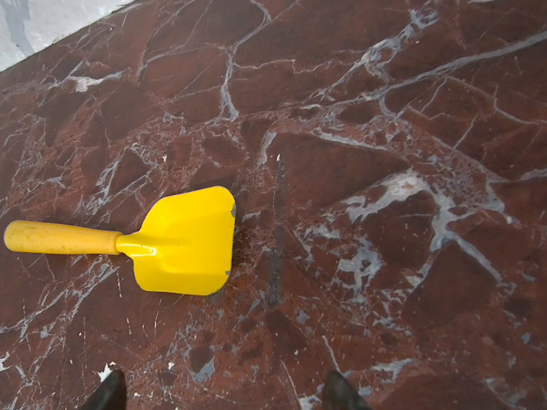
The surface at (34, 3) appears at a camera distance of 37 centimetres.
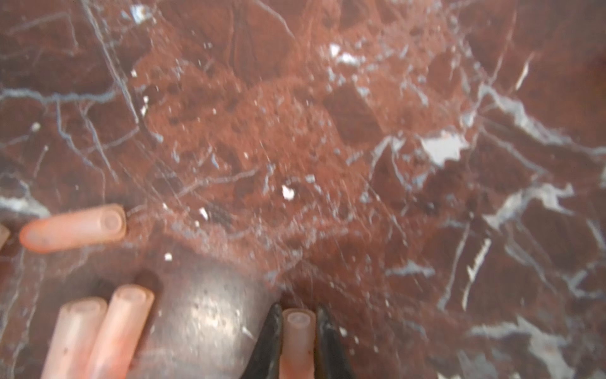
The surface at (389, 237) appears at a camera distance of 10 centimetres.
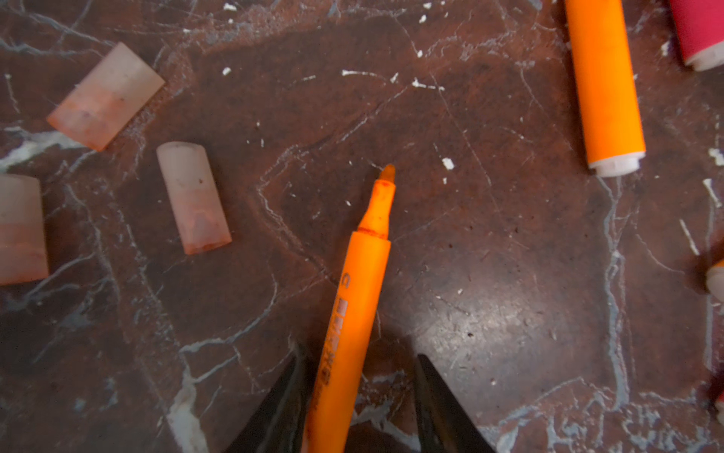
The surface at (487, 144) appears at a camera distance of 11 centimetres.
